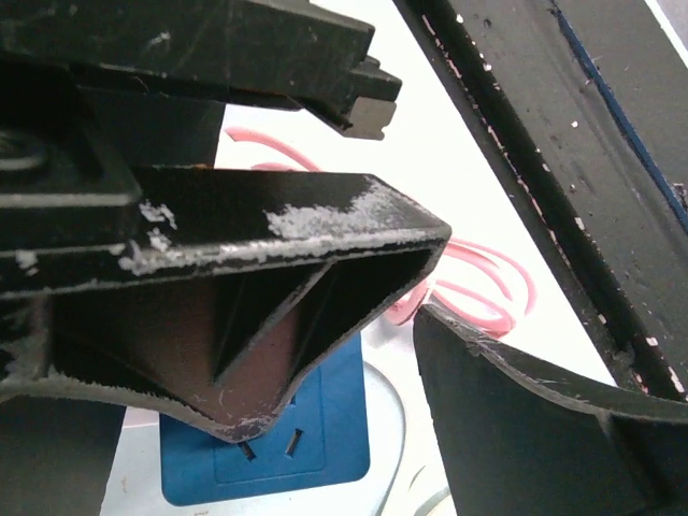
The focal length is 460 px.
How far must I translate sideways so my jaws align with the blue strip in centimeters? Use signs: + is right.
23.5
At what distance from the camera does the blue strip appear in centimeters?
26.7
